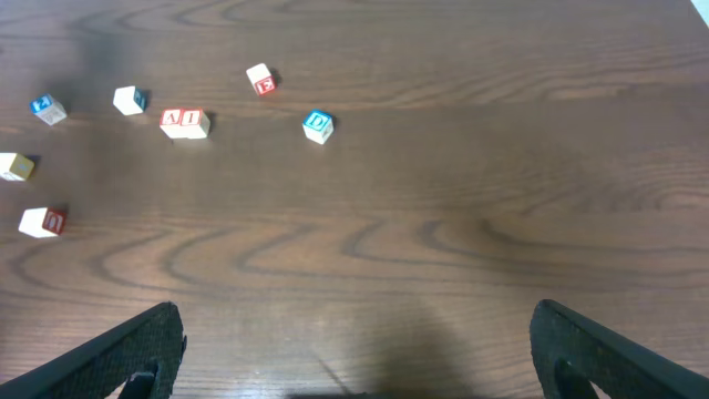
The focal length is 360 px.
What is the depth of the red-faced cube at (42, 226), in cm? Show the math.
Real span ≈ 3.9 cm
Opposite edges: (42, 208), (42, 237)
Span in pixels = 237 - 208 = 29 px
Distance from the camera = focal length * real span / span in pixels = 360 * 3.9 / 29 = 48.4 cm
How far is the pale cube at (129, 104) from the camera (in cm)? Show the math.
Real span ≈ 4.2 cm
Opposite edges: (129, 87), (129, 114)
Span in pixels = 114 - 87 = 27 px
Distance from the camera = focal length * real span / span in pixels = 360 * 4.2 / 27 = 56.0 cm
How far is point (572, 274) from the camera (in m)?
0.41
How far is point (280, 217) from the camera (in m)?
0.47
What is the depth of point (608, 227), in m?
0.43
